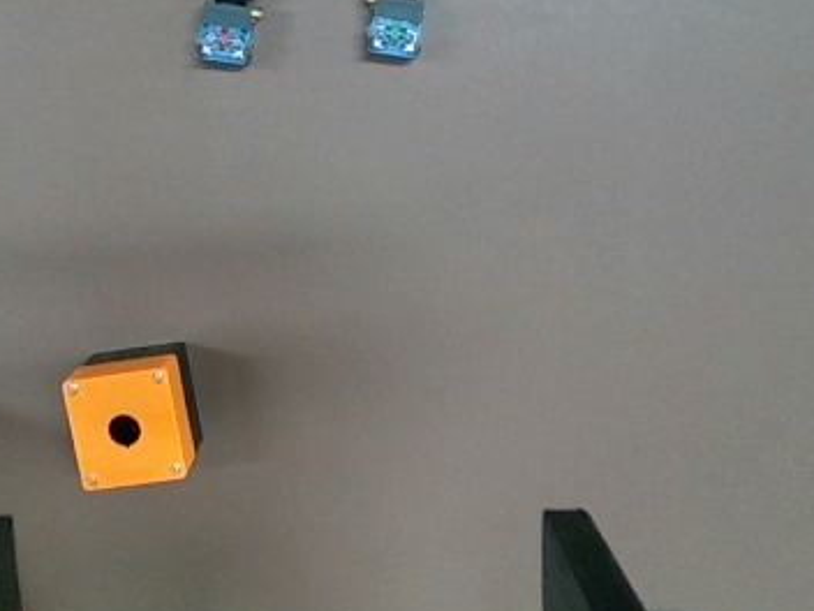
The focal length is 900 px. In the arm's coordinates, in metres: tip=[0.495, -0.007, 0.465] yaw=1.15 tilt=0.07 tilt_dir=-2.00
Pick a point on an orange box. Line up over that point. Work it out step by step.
Orange box: pixel (130, 401)
Spot straight below the gripper: (360, 210)
Error right in the picture ~ -0.150 m
Error up in the picture ~ -0.118 m
Picture right, in the arm's axes = (cos(yaw), sin(yaw)) = (cos(1.15), sin(1.15)) = (0.408, 0.913)
Picture up, in the arm's axes = (-sin(yaw), cos(yaw)) = (-0.913, 0.408)
Move = error right * picture right + error up * picture up = -0.150 * (0.408, 0.913) + (-0.118) * (-0.913, 0.408) = (0.047, -0.185) m
Goal = tip + move = (0.495, -0.007) + (0.047, -0.185) = (0.542, -0.192) m
Length of the move = sqrt(0.047**2 + (-0.185)**2) = 0.191 m
Lined up before the move (within 0.02 m)? 0.191 >= 0.02, so no
